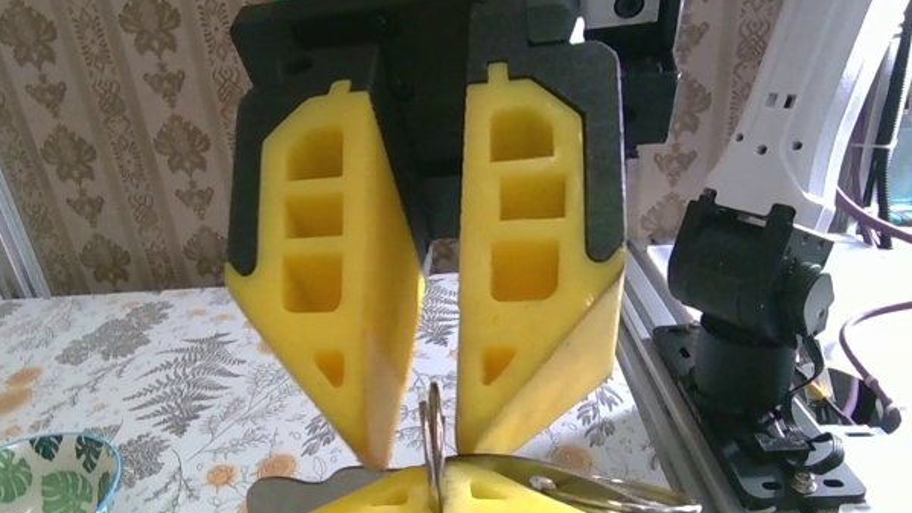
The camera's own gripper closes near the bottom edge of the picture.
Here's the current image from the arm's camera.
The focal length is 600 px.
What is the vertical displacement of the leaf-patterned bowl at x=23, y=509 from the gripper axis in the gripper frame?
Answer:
down by 222 mm
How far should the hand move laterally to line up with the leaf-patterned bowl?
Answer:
left by 260 mm
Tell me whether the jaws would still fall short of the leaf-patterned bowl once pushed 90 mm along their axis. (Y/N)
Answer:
Y
